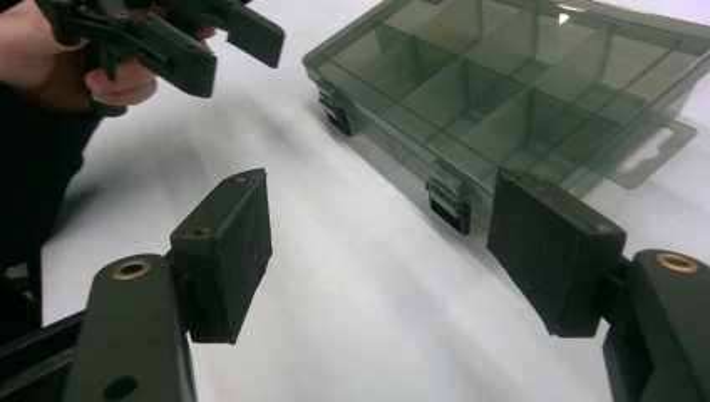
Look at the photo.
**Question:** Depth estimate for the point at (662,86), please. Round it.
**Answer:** Approx. 16 cm

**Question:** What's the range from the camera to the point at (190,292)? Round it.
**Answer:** Approx. 7 cm

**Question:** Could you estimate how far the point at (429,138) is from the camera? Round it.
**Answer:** Approx. 18 cm

